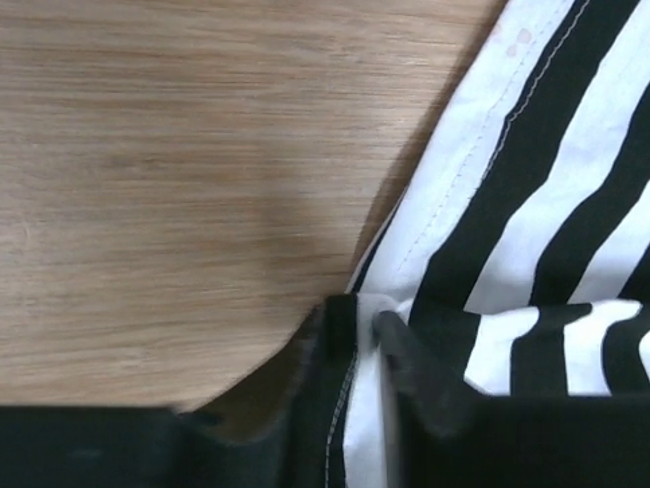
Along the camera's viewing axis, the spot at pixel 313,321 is 5.1 inches out.
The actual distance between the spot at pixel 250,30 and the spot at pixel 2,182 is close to 2.5 inches.
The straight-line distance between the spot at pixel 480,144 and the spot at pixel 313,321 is 2.5 inches.
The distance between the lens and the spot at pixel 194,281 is 5.5 inches.
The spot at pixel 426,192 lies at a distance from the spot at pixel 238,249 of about 2.0 inches.
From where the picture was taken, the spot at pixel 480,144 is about 5.3 inches away.
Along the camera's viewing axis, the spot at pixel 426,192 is 5.5 inches out.
